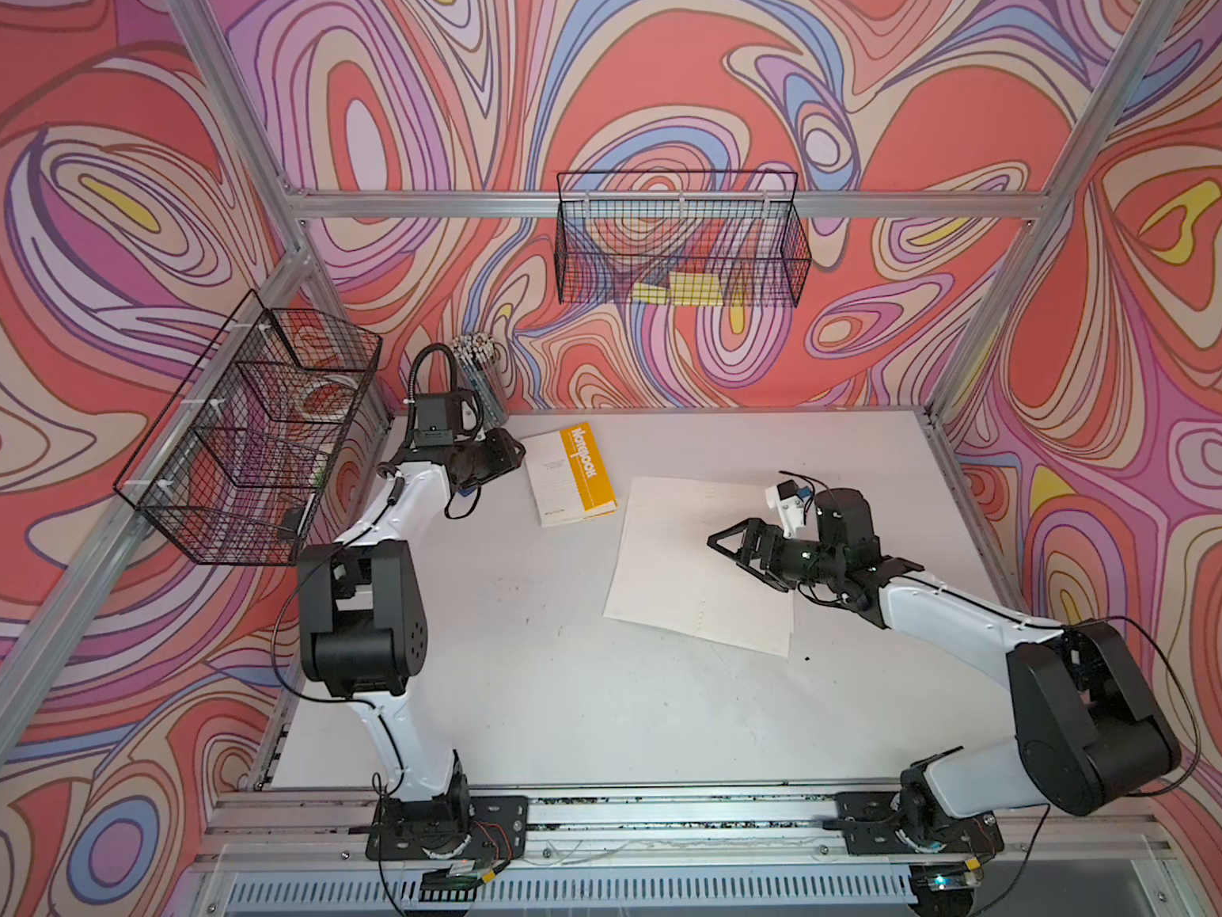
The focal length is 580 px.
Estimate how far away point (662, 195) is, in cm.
89.9
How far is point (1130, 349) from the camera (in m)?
0.777
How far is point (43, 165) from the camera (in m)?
0.547
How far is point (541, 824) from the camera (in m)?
0.760
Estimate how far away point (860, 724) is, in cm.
83.4
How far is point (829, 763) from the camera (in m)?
0.793
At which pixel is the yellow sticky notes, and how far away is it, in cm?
(679, 289), 83.7 cm
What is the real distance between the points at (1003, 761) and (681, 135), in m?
0.872
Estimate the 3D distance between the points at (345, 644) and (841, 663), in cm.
70.4
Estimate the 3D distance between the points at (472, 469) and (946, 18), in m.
0.868
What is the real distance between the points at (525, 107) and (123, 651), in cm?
84.4
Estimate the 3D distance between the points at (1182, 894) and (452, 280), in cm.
135.3
